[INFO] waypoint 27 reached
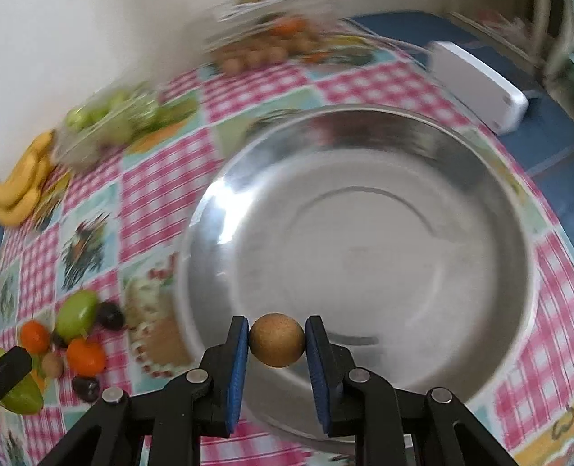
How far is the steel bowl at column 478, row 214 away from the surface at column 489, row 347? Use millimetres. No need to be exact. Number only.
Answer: 94
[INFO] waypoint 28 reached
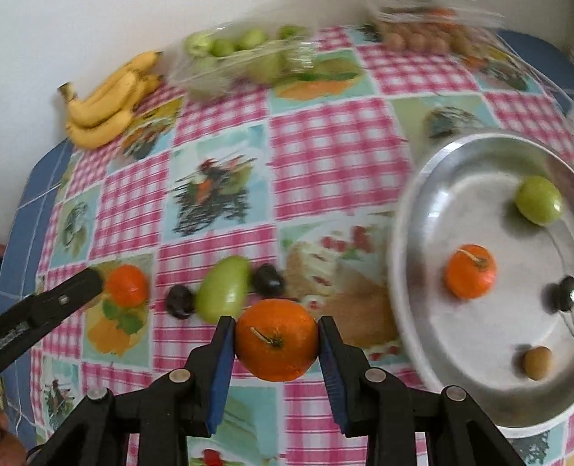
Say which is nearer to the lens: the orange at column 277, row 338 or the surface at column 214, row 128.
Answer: orange at column 277, row 338
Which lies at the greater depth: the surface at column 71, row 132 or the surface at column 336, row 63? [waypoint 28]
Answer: surface at column 71, row 132
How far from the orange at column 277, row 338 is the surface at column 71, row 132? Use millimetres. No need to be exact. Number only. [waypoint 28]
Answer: 518
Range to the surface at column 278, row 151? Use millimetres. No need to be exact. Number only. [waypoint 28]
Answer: 261
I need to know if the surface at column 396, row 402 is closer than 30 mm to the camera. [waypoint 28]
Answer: no
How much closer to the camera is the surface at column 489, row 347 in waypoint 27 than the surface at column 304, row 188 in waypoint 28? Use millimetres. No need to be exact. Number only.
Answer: 120
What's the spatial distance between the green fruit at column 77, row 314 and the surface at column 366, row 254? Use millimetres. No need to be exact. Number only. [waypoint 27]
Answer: 242
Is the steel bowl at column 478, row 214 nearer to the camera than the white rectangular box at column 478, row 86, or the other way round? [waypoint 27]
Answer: steel bowl
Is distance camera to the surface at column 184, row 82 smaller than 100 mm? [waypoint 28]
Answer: no
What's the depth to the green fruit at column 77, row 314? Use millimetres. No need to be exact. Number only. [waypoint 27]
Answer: 182
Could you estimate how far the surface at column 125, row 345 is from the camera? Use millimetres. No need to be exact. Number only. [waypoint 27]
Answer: 191
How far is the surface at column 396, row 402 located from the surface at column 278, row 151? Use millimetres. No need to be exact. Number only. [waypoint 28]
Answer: 238
